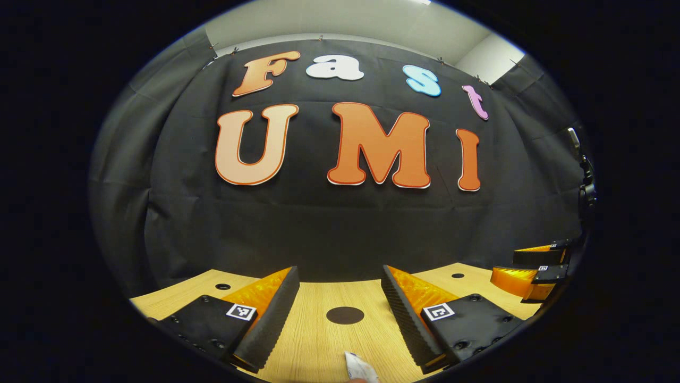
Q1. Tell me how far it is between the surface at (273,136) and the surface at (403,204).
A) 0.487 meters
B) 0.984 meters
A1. A

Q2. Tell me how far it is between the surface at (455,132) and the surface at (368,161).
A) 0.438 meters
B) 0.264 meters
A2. A

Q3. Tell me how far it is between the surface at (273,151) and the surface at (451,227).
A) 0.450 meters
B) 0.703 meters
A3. B

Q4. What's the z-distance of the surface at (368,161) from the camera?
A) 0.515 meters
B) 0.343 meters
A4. A

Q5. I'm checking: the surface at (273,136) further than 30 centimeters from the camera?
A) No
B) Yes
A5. B

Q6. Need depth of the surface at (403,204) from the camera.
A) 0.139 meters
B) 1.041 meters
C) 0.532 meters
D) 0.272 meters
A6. C

